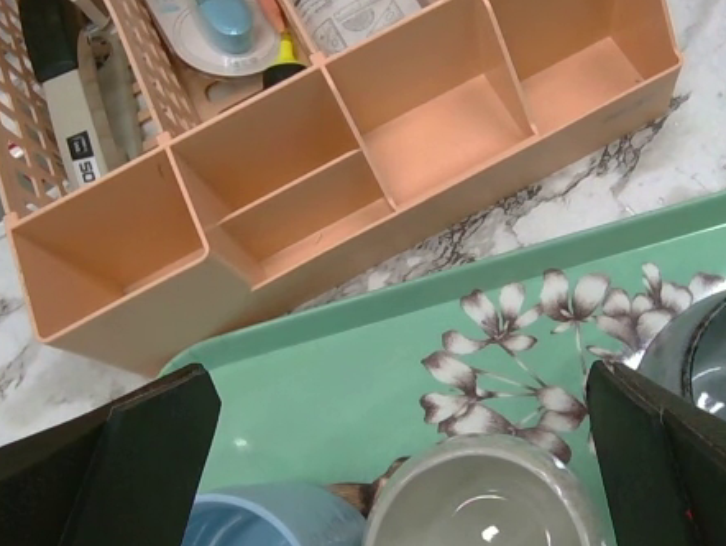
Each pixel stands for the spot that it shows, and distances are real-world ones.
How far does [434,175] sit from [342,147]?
0.05m

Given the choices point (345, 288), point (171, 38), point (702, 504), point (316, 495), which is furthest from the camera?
point (171, 38)

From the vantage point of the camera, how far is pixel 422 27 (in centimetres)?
30.5

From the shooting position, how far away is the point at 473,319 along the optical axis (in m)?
0.33

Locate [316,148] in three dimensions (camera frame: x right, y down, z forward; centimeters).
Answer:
(-2.4, -6.5, 34.5)

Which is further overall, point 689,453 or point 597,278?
point 597,278

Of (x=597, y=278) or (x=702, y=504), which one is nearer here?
(x=702, y=504)

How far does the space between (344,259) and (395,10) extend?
6.43 inches

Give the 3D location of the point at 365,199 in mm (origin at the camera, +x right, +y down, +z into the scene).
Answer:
(2, -39, 349)

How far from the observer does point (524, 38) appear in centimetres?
34.1

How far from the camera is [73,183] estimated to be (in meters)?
0.37

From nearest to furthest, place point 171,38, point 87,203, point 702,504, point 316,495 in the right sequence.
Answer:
point 702,504 < point 316,495 < point 87,203 < point 171,38

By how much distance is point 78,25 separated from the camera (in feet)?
1.33

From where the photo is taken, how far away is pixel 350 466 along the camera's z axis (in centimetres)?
31.7

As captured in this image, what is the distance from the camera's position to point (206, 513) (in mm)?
274

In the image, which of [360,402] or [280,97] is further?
[360,402]

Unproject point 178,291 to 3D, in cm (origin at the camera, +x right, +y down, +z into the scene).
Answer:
(-8.1, 0.9, 29.5)

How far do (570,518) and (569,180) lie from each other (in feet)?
0.65

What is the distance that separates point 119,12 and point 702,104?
1.039ft

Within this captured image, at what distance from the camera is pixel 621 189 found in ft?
1.10

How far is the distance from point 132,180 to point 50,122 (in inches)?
4.46

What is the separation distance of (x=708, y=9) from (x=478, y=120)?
6.24 inches

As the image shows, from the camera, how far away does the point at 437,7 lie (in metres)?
0.30
